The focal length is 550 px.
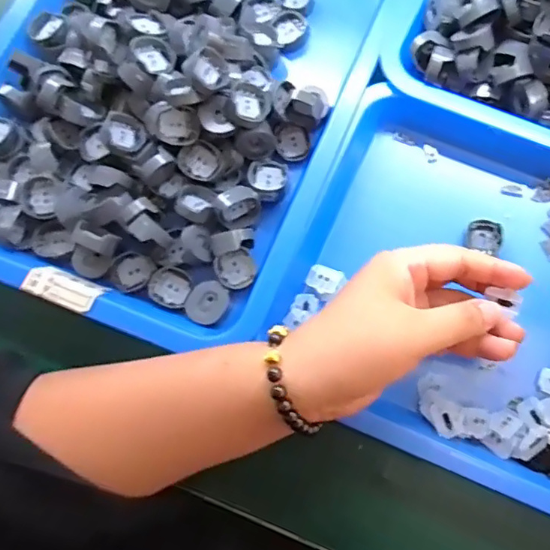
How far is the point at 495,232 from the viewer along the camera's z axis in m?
0.35

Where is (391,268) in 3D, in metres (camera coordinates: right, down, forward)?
(0.065, -0.004, 0.292)

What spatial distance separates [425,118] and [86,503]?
0.32 m

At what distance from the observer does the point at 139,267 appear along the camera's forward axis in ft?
1.28

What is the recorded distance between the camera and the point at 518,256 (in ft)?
1.16

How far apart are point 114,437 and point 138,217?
135 millimetres

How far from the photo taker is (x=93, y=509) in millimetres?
335

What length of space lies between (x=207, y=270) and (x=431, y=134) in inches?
7.23

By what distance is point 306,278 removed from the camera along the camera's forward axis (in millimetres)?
373

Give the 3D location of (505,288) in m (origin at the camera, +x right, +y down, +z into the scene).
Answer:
(0.135, 0.008, 0.301)

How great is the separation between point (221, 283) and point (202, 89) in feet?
0.41

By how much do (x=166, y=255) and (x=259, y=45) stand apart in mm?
162

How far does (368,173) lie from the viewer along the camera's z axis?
0.38m

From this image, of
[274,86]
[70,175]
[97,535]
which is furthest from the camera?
[70,175]

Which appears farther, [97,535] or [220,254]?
[220,254]

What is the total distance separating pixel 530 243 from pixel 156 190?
261mm

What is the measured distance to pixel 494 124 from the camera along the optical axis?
1.164 feet

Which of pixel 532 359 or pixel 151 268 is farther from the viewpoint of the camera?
pixel 151 268

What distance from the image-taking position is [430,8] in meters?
0.37

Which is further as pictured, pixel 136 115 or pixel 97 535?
pixel 136 115

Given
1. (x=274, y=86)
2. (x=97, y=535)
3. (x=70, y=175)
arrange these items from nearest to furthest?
1. (x=97, y=535)
2. (x=274, y=86)
3. (x=70, y=175)

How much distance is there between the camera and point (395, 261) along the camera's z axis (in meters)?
0.29

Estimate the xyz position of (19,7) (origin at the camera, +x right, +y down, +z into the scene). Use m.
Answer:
(-0.179, -0.195, 0.424)
